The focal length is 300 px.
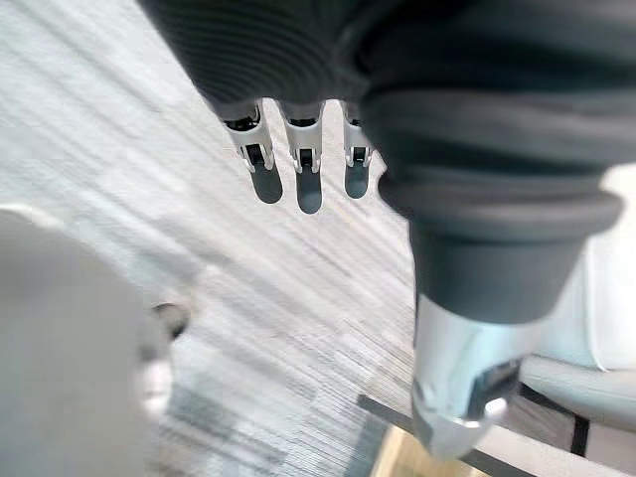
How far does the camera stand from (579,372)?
1.892ft

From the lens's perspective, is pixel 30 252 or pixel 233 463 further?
pixel 233 463

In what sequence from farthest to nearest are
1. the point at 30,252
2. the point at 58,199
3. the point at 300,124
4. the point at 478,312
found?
1. the point at 58,199
2. the point at 30,252
3. the point at 300,124
4. the point at 478,312

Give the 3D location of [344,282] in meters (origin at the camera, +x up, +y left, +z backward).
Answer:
(-0.080, -0.039, -0.664)

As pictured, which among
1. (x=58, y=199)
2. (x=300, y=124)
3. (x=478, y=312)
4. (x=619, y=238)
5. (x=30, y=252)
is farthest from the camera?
(x=619, y=238)

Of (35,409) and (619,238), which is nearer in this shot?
(35,409)

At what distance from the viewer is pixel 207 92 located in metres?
0.078

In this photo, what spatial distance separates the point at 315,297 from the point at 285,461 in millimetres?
310

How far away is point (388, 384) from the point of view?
0.685 meters

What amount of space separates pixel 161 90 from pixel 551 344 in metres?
0.894

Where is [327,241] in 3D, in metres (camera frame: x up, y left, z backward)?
(0.010, -0.002, -0.656)

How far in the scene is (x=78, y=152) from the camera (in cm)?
46.9

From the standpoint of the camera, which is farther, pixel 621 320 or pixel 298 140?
pixel 621 320

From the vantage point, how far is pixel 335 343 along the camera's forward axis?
63.8 centimetres

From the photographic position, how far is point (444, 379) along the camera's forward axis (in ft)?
0.228

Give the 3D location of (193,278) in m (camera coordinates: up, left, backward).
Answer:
(-0.056, 0.232, -0.522)

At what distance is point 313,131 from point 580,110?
106 mm

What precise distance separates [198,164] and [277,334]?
13.81 inches

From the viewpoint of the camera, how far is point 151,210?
0.503m

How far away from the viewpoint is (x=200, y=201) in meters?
0.541

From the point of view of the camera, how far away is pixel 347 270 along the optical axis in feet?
2.200

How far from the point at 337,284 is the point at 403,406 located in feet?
1.084

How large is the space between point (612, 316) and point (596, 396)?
149mm
